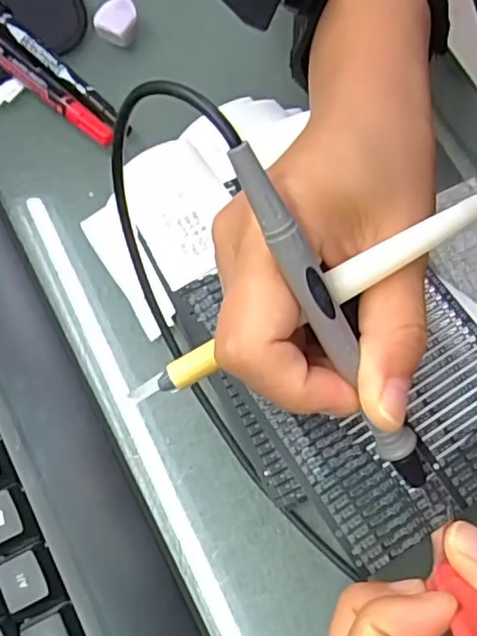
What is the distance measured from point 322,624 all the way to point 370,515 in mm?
47

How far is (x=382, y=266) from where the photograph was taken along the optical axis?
190 millimetres

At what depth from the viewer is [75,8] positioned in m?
0.346

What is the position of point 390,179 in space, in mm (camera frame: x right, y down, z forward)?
(47, -42, 198)

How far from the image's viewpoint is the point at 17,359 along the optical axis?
266 millimetres

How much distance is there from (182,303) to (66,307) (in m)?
0.061

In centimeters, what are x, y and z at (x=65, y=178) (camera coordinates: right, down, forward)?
(-8.2, -6.5, 31.7)

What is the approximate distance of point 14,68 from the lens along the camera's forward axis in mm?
334

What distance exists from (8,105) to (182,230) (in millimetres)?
137

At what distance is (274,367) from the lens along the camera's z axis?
0.178 m

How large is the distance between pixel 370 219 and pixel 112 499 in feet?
0.479

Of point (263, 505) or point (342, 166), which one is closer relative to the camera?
point (342, 166)

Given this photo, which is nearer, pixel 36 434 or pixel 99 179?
pixel 36 434

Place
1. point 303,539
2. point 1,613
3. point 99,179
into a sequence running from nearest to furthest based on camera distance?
point 1,613 < point 303,539 < point 99,179

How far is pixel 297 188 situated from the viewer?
0.187 metres

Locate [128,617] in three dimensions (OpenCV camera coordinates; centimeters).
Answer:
(-4.0, 11.0, 22.5)

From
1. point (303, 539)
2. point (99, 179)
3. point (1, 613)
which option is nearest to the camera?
point (1, 613)

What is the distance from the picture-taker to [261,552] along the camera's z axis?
9.66 inches

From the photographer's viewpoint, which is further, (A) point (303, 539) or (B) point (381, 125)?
(A) point (303, 539)

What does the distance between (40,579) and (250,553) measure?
0.079m

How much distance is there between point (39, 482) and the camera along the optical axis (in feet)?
0.805

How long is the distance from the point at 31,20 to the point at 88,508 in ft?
0.819

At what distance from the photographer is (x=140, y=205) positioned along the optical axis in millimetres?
272
